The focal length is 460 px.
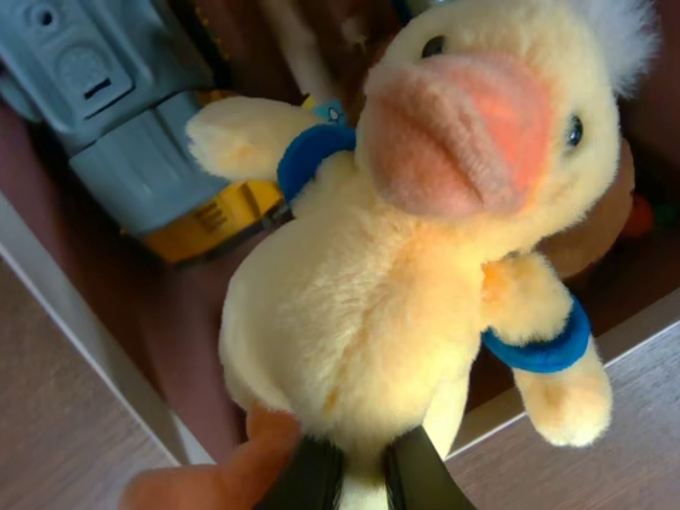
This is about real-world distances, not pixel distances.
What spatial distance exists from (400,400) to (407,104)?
0.053 m

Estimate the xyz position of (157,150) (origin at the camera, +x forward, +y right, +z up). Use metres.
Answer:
(0.134, -0.052, 0.030)

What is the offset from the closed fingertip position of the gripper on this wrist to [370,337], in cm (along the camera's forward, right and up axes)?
(-1.2, 0.0, 1.9)

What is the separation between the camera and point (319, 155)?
0.104 metres

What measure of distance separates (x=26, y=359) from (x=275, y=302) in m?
0.188

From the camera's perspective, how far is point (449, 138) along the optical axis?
0.080m

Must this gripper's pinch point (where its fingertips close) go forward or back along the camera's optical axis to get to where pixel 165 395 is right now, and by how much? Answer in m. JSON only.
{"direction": "forward", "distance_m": 0.049}

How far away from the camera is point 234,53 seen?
0.190m

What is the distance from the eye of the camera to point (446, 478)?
6.1 centimetres

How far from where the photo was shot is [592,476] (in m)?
0.249

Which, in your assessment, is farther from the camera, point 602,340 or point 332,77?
point 332,77

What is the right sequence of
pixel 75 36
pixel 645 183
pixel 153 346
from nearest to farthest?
1. pixel 75 36
2. pixel 153 346
3. pixel 645 183

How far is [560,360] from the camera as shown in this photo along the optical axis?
0.333 feet

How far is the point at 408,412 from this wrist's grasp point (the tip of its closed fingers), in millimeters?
16

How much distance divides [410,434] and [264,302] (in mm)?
36

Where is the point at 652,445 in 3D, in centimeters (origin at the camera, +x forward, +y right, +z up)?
(24.7, 17.7, -10.8)

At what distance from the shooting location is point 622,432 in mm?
244

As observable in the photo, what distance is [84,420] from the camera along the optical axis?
22.5cm

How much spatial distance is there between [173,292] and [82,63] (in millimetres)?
90

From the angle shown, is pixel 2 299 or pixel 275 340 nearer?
pixel 275 340

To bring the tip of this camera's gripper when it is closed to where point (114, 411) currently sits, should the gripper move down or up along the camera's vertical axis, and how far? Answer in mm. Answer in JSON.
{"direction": "down", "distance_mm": 41}

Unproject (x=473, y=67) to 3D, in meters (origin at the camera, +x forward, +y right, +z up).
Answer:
(0.083, 0.025, 0.035)

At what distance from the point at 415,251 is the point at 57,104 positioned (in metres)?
0.109

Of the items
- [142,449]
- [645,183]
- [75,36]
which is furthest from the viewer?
[142,449]

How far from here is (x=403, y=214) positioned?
0.291 feet

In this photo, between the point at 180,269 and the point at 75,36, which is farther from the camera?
the point at 180,269
